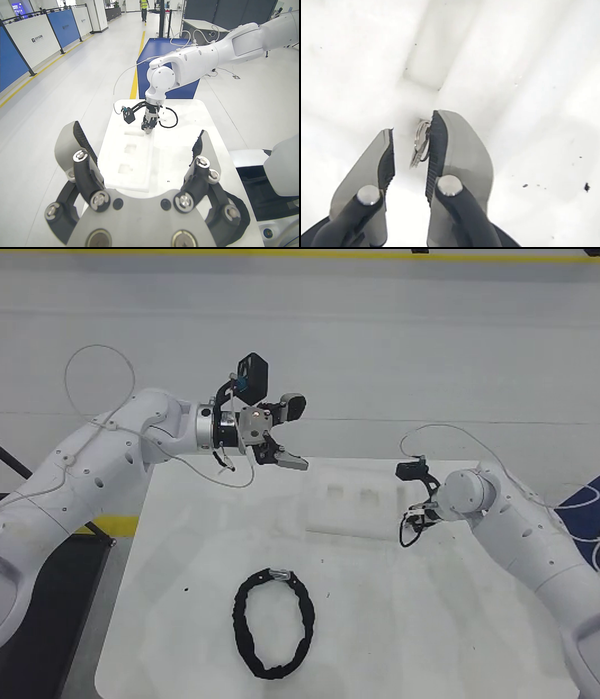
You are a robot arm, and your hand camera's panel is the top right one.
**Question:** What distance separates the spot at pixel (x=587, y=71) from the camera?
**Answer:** 15.3 centimetres

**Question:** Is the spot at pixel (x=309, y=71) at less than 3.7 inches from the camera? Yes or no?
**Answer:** no

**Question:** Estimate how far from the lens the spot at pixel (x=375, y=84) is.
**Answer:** 13.4 centimetres

